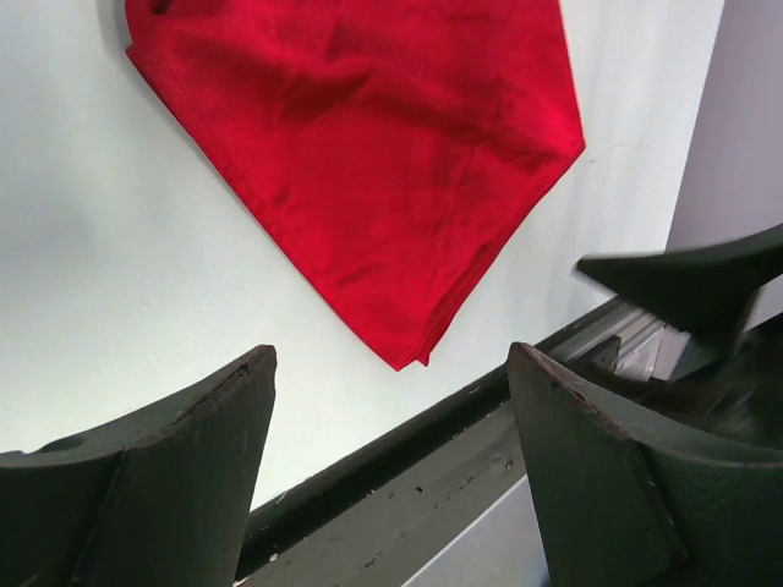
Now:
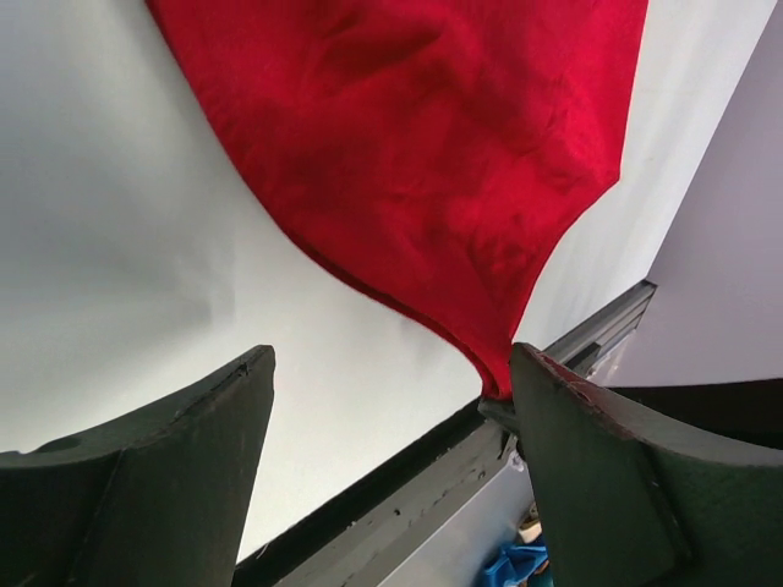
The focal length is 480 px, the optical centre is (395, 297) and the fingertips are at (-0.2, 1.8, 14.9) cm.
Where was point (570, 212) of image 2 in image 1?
[542, 183]
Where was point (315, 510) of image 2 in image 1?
[332, 465]
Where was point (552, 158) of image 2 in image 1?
[509, 142]
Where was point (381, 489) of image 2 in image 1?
[400, 457]
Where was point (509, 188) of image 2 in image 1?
[475, 174]
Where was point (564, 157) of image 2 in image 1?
[522, 138]
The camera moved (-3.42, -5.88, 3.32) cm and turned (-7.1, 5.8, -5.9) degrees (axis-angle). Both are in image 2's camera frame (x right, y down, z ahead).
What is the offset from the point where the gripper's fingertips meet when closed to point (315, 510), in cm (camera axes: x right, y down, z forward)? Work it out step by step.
In image 1: (332, 465)
Lens distortion: small
With the camera's turn undone = (332, 465) rotated by (7.1, -5.8, 5.9) degrees = (271, 394)
Disparity in y = 394 − 510 = -116 px
Pixels from centre = 394 − 297 = 97 px
Depth = (focal length × move down − pixels from centre × move ahead) ÷ disparity = (480 × (-5.88) − 97 × 3.32) ÷ (-116) = (-2822.4 − 322.04) ÷ (-116) = -3144.44 ÷ (-116) = 27.1 cm
Right of the camera = (x − centre x) × depth ÷ focal length = (315 − 395) × 27.1 ÷ 480 = -4.5 cm
Down from the camera = (y − centre y) × depth ÷ focal length = (510 − 297) × 27.1 ÷ 480 = 12.0 cm
From the fingertips = (right, down, depth) − fingertips = (-4.5, 12.0, 27.1) − (-0.2, 1.8, 14.9) = (-4.3, 10.2, 12.2) cm
Would closing now pinch that exact spot? no
